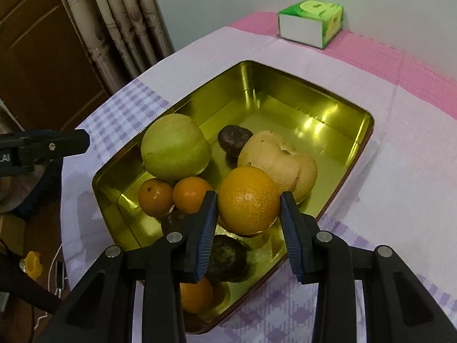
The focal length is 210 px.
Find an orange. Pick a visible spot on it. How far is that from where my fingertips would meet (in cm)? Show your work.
Where the fingertips would meet: pixel (249, 202), depth ≈ 12.9 cm
Orange: pixel (248, 198), depth ≈ 10.4 cm
Ahead = object depth - fingertip depth = 10.4 - 12.9 = -2.5 cm
Right of the fingertips ≈ -0.1 cm
Down from the fingertips ≈ -0.9 cm
Total distance = √(ahead² + right² + down²) = √((-2.5)² + (-0.1)² + (-0.9)²) = 2.7 cm
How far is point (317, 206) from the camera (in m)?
0.177
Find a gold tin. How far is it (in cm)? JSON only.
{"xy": [257, 97], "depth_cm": 27.5}
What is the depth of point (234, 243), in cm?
14.8
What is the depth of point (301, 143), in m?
0.221
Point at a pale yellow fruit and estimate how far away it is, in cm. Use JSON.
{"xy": [293, 169], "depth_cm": 14.3}
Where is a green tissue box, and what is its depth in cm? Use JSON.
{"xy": [310, 21], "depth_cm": 31.5}
